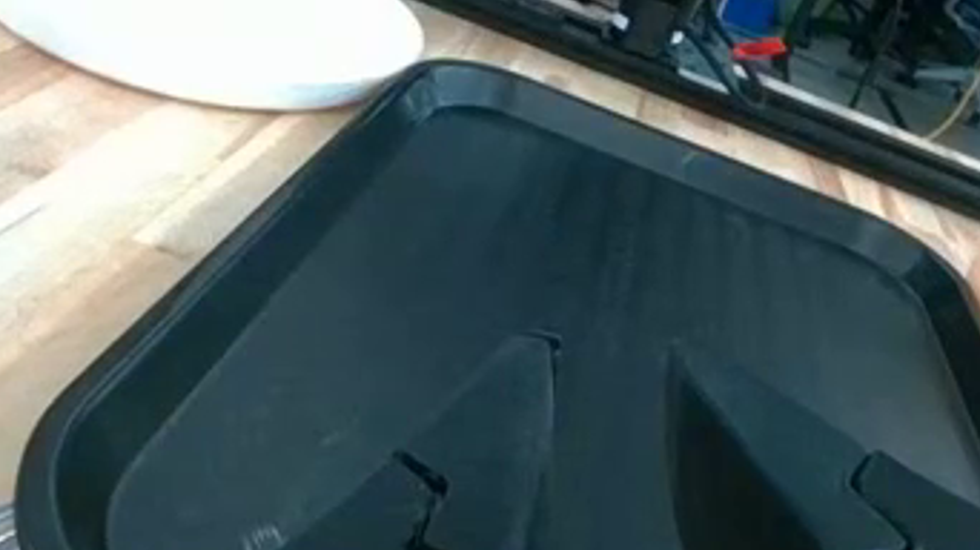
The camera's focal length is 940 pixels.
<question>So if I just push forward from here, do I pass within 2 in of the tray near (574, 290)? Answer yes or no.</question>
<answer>No</answer>
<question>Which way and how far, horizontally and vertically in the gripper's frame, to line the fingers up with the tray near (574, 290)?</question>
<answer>Right: 3 mm and down: 117 mm</answer>
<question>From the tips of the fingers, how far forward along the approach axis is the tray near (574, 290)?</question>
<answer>Approx. 292 mm</answer>
